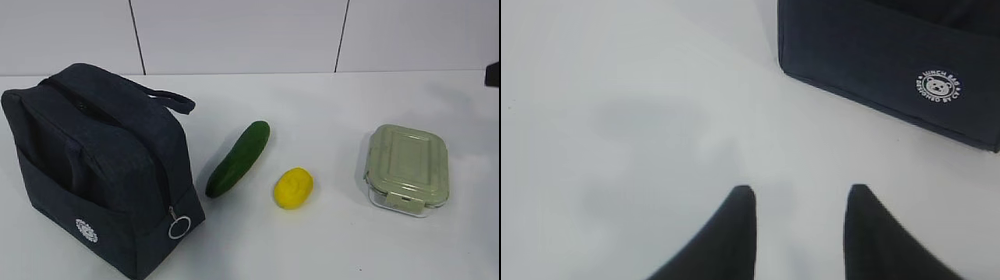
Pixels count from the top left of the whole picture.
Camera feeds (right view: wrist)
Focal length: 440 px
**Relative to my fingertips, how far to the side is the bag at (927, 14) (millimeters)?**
right: 87 millimeters

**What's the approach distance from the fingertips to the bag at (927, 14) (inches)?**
7.7 inches

